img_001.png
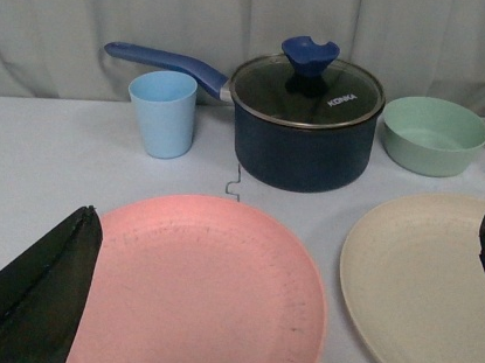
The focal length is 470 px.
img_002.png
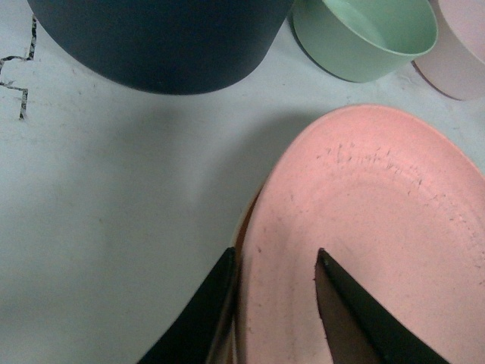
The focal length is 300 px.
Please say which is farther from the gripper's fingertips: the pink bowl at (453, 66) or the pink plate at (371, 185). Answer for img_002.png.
The pink bowl
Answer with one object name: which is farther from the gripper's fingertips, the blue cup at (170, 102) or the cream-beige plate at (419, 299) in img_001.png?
The blue cup
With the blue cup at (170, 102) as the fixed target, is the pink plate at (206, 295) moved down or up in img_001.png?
Up
